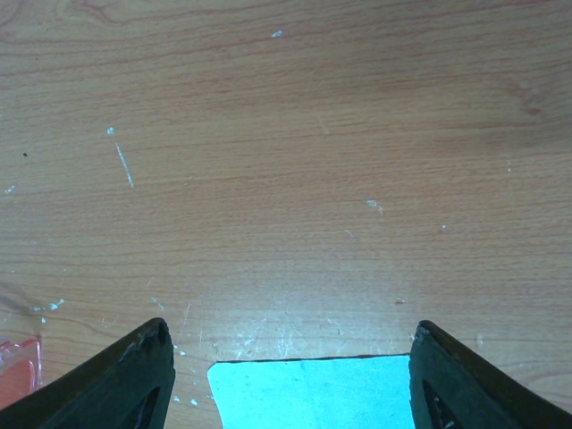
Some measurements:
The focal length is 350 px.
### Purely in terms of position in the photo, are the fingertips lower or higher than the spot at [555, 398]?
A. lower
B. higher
B.

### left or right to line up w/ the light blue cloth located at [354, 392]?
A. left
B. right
B.

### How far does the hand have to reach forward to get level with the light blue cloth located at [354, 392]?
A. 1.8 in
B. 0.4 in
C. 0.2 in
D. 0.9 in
A.

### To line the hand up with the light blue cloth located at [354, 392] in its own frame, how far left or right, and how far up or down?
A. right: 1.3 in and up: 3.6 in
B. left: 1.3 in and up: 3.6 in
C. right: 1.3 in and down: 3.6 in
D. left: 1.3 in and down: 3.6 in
C.

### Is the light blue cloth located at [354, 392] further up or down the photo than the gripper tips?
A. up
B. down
B.

